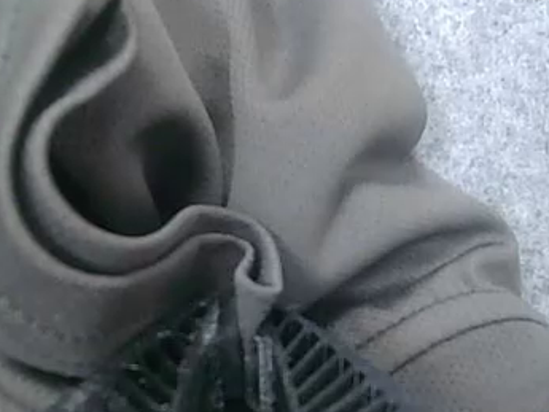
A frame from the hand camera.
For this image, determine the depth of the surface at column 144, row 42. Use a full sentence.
The camera sees the surface at column 144, row 42 at a depth of 0.126 m.
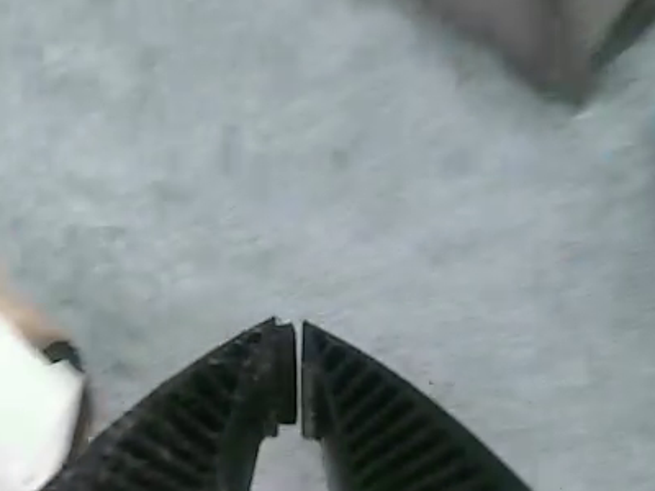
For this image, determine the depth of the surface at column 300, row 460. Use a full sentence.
The camera sees the surface at column 300, row 460 at a depth of 0.259 m.
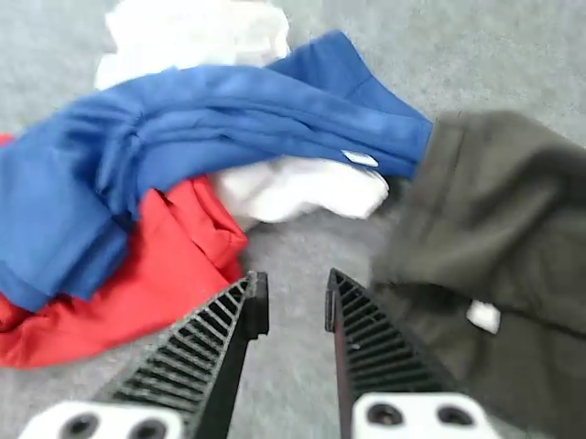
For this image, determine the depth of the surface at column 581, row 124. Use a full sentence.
The camera sees the surface at column 581, row 124 at a depth of 0.261 m.
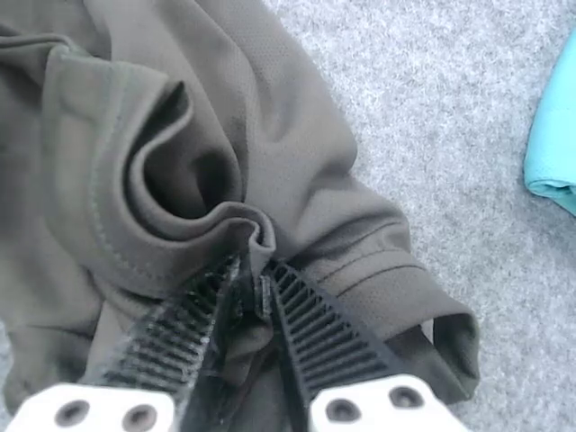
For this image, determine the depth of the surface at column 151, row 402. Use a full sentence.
The camera sees the surface at column 151, row 402 at a depth of 0.070 m.
